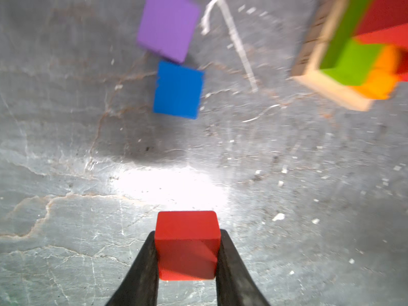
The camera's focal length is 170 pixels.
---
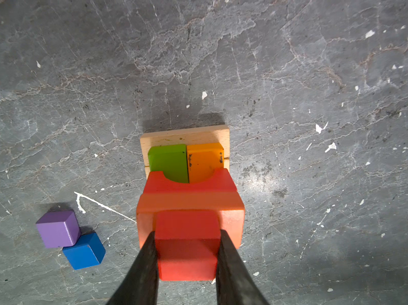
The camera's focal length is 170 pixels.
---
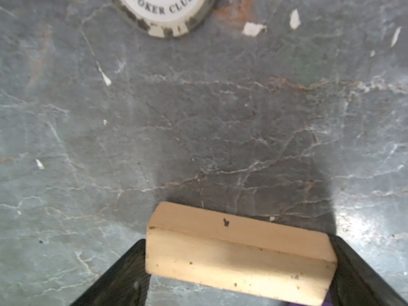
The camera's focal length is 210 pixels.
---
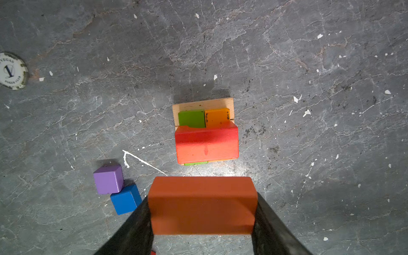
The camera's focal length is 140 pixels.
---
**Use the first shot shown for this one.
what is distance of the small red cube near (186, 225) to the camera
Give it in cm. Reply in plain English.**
About 8.3 cm.

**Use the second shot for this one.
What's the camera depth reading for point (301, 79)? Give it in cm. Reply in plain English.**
Point (301, 79) sits about 15.1 cm away.

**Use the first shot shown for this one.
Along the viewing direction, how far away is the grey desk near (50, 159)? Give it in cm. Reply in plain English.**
10.9 cm, roughly.

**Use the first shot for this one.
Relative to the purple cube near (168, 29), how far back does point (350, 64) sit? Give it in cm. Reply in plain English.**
I'd say 2.6 cm.

